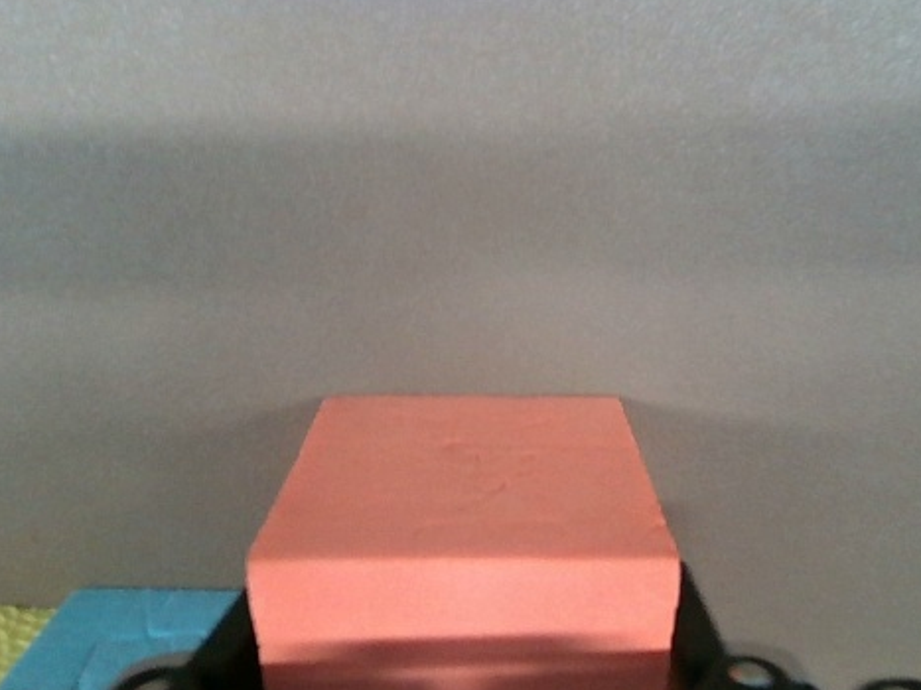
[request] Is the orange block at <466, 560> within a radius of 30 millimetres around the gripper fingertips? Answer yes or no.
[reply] No.
